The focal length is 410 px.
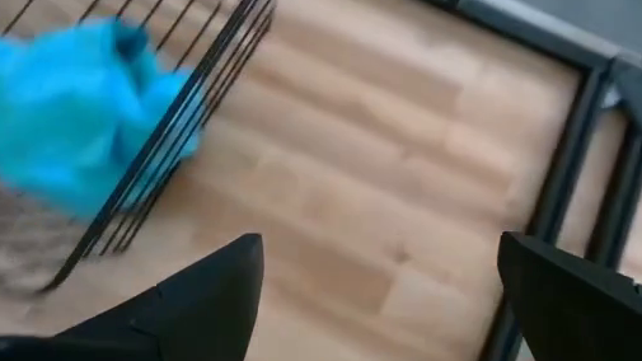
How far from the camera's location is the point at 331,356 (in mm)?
332

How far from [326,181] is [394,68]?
0.412 ft

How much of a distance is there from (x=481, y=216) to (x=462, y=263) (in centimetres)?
4.5

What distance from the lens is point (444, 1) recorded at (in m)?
0.381

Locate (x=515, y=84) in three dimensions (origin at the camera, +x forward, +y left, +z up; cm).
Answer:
(37.7, -18.4, 9.1)

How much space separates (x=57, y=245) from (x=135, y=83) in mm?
151

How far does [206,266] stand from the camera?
8.5cm

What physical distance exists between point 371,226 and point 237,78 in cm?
18.1

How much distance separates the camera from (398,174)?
36.2 centimetres

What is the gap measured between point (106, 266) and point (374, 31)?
0.314 m

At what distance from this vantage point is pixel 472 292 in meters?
0.340

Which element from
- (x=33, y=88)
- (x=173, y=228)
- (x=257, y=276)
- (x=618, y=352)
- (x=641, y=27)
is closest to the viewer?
(x=618, y=352)

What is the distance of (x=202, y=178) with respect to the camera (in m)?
0.362

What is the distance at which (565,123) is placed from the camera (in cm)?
36.9

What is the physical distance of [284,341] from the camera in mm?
335

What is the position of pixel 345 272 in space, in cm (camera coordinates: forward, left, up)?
(34.5, -2.1, -7.7)

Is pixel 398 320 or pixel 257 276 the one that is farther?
pixel 398 320

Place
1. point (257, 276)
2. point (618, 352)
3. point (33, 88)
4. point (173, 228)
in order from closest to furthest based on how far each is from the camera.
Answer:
point (618, 352), point (257, 276), point (33, 88), point (173, 228)

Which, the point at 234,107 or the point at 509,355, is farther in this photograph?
the point at 234,107

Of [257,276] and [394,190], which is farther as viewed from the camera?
[394,190]

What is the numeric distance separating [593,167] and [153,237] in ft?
1.272

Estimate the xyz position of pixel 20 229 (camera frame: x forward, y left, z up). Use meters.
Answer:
(0.355, 0.247, -0.040)

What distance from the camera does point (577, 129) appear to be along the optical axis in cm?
35.2
